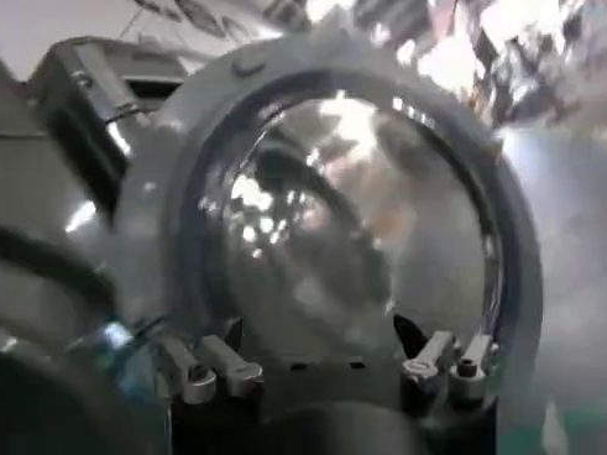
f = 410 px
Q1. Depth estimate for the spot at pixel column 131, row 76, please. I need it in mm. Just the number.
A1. 632

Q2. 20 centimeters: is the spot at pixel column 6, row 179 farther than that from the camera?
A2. yes

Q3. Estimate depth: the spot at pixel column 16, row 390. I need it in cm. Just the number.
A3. 32.1

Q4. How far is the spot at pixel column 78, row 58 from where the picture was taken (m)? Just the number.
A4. 0.594

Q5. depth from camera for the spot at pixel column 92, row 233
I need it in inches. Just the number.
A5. 18.0

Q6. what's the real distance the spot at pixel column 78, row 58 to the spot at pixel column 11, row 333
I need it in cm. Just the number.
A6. 43.6

